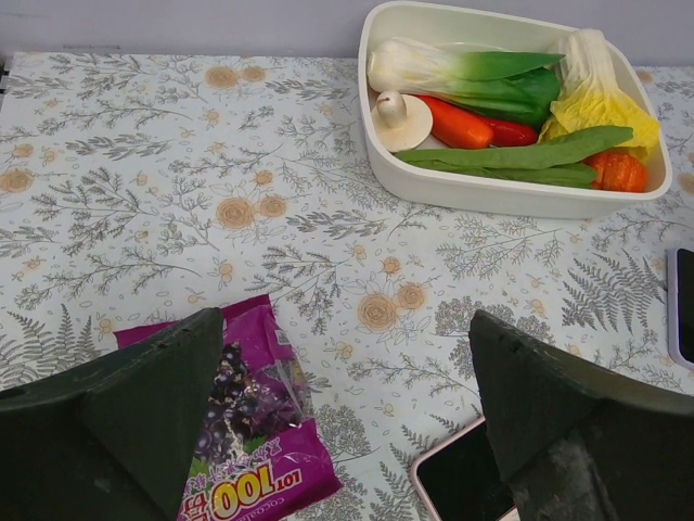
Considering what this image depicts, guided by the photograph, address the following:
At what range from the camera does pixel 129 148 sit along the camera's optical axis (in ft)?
1.526

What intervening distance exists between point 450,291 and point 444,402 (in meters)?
0.115

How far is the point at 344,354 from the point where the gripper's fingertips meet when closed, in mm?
262

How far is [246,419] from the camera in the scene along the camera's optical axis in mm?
293

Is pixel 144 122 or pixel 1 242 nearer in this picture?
pixel 1 242

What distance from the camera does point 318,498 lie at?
0.298 meters

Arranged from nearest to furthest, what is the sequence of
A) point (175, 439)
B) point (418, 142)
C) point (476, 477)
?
point (175, 439), point (476, 477), point (418, 142)

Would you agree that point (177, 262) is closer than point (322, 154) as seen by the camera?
Yes

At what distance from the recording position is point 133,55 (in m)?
0.523

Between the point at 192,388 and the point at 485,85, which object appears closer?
the point at 192,388

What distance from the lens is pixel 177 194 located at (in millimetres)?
449

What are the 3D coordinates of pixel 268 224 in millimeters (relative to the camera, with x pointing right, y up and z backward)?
(-85, 43, -450)

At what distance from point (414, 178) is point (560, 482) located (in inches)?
14.39

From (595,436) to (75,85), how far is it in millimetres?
604

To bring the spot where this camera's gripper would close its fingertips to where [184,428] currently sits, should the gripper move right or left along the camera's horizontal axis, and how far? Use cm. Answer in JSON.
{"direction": "left", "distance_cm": 4.3}

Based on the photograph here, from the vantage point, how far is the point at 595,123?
1.522 feet

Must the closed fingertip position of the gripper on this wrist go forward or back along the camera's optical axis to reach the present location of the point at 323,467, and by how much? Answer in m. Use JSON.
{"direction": "forward", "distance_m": 0.154}

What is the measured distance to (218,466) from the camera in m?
0.281

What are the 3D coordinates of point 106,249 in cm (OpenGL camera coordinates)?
(-23.7, 1.5, -41.1)

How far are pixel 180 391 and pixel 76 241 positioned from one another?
1.233ft

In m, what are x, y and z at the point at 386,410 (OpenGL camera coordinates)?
(0.035, -0.134, -0.386)

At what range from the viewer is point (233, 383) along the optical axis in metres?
0.299

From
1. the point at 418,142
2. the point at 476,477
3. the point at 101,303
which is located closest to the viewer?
the point at 476,477

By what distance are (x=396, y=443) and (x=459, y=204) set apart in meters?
0.264

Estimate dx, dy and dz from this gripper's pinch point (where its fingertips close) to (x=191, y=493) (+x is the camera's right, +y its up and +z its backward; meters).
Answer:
(-0.101, -0.131, -0.126)

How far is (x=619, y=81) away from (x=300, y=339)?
1.690 feet

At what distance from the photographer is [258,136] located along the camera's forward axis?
1.639 ft
